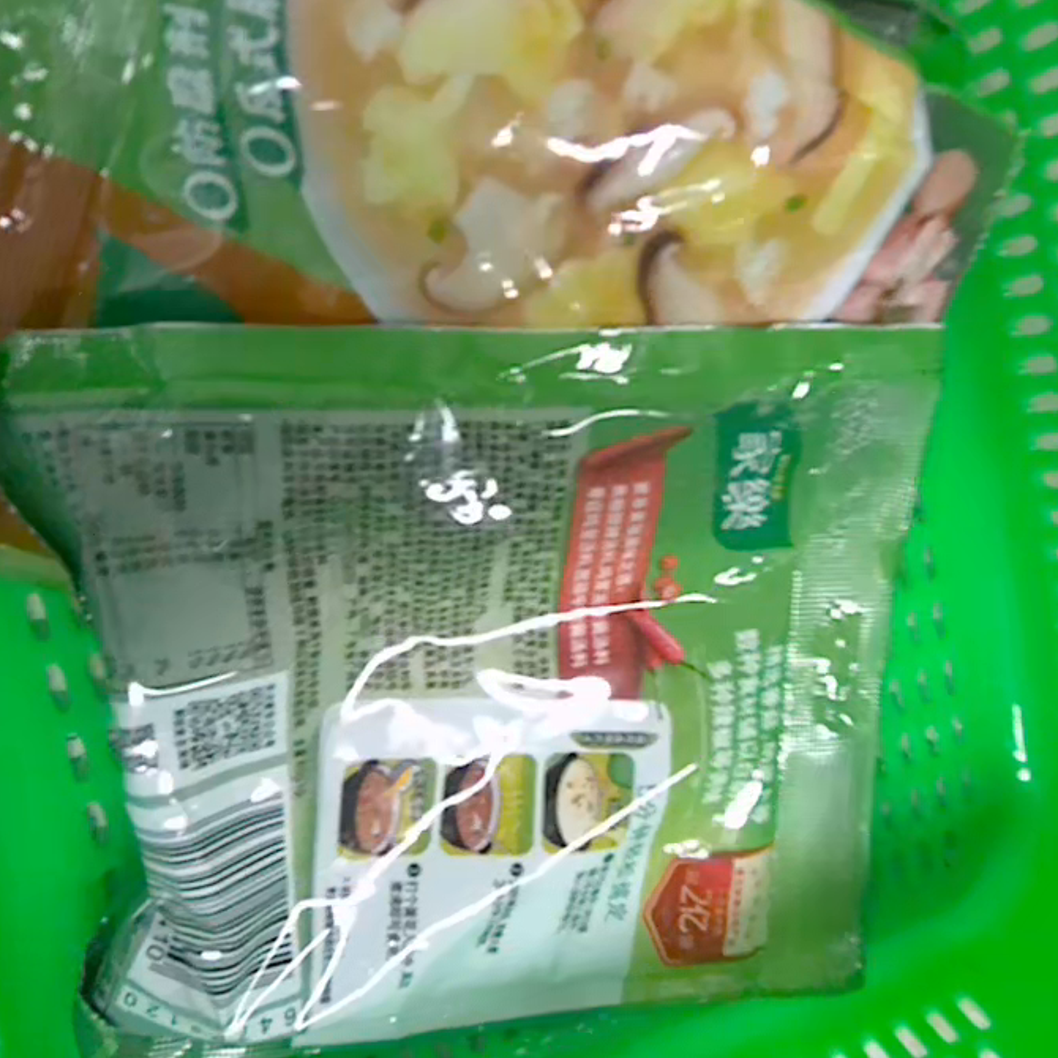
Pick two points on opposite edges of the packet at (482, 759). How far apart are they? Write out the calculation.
Actual span ≈ 12.0 cm
Opposite edges: (447, 331), (504, 1018)
Span in the image = √((504 − 447)² + (1018 − 331)²) = 689 px
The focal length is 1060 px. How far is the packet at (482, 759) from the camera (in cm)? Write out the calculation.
Distance from the camera = focal length × actual span / span in the image = 1060 × 12.0 / 689 = 18.5 cm
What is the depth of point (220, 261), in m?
0.15
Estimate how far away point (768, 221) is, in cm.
16.4
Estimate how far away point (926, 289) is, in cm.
18.6
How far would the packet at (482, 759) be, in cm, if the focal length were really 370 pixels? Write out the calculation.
Distance from the camera = focal length × actual span / span in the image = 370 × 12.0 / 689 = 6.4 cm
